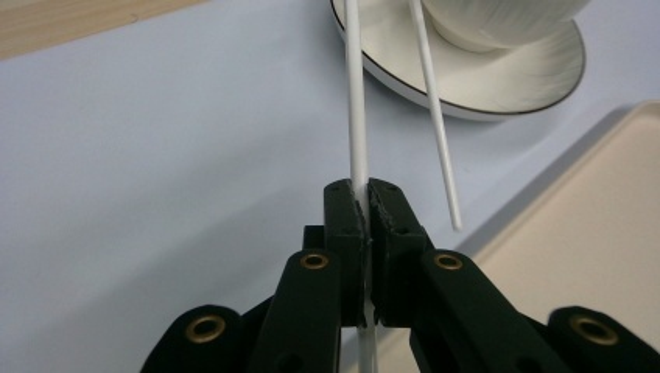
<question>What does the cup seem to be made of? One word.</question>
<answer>Ceramic</answer>
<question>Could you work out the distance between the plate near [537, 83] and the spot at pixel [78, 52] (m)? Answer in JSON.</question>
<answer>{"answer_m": 0.307}</answer>
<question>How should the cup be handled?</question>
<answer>Grip it gently and keep it level, since it could chip or tip over.</answer>
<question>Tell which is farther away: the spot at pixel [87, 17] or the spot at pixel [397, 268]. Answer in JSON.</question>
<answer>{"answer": "spot at pixel [87, 17]"}</answer>
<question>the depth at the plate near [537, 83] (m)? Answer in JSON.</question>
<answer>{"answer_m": 0.236}</answer>
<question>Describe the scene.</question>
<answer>A black gripper holds a thin white stick over a pale, whitish surface. Behind it, a white cup sits on a dark-rimmed saucer, with a second white stick extending from that area. A beige tray is on the right, and a strip of wood shows at the top left.</answer>
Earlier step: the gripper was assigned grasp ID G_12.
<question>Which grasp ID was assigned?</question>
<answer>Grasp ID G_12</answer>
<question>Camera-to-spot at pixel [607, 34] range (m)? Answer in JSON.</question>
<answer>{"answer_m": 0.301}</answer>
